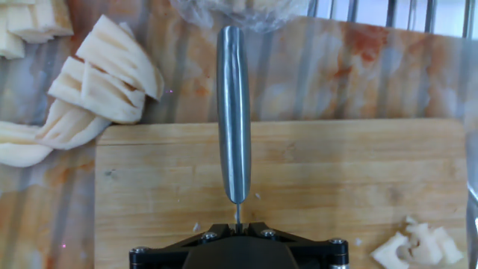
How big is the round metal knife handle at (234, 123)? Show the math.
Real size ≈ 8.6 cm
Endpoints: (230, 26), (238, 203)
Size in pixels = sqrt((238 - 230)^2 + (203 - 26)^2) = 177 px
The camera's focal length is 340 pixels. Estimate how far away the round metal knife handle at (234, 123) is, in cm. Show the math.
Distance = focal length * real size / size in pixels = 340 * 8.6 / 177 = 16.5 cm
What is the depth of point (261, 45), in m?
0.33
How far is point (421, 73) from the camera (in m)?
0.34
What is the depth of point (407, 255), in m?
0.30
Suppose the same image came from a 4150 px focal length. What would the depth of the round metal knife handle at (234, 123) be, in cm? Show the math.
Distance = focal length * real size / size in pixels = 4150 * 8.6 / 177 = 201.6 cm
